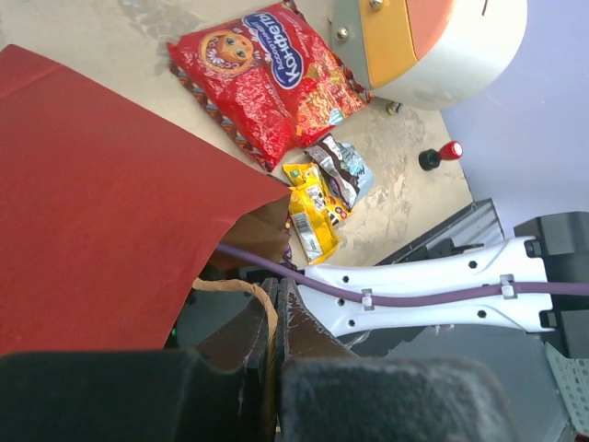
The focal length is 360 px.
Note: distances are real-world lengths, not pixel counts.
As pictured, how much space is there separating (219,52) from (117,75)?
12.5 centimetres

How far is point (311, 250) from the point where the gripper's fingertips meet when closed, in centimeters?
36.8

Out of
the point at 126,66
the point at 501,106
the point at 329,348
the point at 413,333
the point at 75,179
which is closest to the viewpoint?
the point at 329,348

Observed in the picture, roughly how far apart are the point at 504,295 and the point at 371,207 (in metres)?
0.393

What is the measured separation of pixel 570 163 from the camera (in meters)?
0.674

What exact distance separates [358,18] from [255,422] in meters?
0.600

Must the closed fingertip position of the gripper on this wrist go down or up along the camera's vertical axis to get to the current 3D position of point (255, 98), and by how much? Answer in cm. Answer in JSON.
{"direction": "up", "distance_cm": 18.4}

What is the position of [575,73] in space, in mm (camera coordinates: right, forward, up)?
(485, 621, 264)

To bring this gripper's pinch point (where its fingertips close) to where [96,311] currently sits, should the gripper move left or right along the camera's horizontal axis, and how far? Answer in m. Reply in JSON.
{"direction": "left", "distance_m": 0.085}

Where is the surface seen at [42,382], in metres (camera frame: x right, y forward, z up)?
(-0.023, 0.032, -0.014)

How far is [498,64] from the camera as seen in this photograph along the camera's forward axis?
50.9 centimetres

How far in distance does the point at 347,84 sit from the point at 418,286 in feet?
1.241

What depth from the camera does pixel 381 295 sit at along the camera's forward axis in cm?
26.7

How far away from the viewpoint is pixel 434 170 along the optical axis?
2.406ft

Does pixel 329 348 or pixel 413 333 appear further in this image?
pixel 413 333

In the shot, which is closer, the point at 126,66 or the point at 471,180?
the point at 126,66

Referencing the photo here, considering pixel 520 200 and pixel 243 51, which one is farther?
pixel 520 200

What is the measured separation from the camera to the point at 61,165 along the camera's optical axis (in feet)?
0.671

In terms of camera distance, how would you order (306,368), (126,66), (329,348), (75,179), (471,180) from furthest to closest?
1. (471,180)
2. (126,66)
3. (75,179)
4. (329,348)
5. (306,368)

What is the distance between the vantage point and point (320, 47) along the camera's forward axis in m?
0.526

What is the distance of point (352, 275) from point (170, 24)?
1.373 feet

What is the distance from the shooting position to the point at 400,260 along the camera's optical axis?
63.3cm

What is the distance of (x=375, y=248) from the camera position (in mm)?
608

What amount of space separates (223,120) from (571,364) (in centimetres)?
92.6

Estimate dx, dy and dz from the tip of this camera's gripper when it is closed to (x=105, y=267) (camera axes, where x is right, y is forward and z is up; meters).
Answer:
(-0.086, 0.025, 0.004)

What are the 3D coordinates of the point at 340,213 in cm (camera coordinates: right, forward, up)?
(6.1, 53.7, 1.6)

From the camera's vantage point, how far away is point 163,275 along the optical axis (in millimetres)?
171
